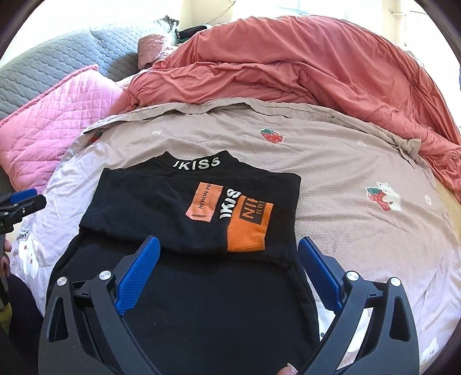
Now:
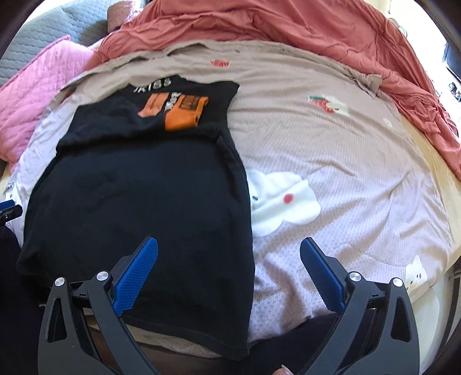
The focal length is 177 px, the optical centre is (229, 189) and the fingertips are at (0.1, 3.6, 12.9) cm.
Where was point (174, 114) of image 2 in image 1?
[236, 228]
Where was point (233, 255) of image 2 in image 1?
out of view
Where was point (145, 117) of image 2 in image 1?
[195, 221]
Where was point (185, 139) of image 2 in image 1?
[250, 263]
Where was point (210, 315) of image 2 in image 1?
out of view
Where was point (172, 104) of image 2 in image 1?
[230, 209]
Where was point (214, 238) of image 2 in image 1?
out of view
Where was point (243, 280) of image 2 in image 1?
out of view
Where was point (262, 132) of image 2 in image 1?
[329, 252]
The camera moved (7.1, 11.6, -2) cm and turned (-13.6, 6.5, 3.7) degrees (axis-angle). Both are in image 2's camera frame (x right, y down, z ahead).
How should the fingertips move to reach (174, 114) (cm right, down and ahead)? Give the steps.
Match in image 1: (236, 228)
Lens distortion: too large to triangulate
Depth by eye ≈ 25.1 cm
Right of the camera ≈ -8.6 cm
Down from the camera ≈ -11.9 cm
From the fingertips = (right, down, depth) − fingertips = (-8.6, -11.9, 25.1) − (0.1, 3.6, 12.9) = (-8.7, -15.5, 12.2) cm
Is that point where the fingertips would close? no
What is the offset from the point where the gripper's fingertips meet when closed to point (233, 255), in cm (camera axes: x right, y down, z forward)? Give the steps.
Match in image 1: out of view, so can't triangulate
Depth by eye ≈ 15.6 cm
Right of the camera ≈ 0.4 cm
Down from the camera ≈ 6.1 cm
From the fingertips = (right, down, depth) − fingertips = (0.4, 6.1, 15.6) − (0.1, 3.6, 12.9) = (0.3, 2.5, 2.7) cm
Is that point where the fingertips would close? no
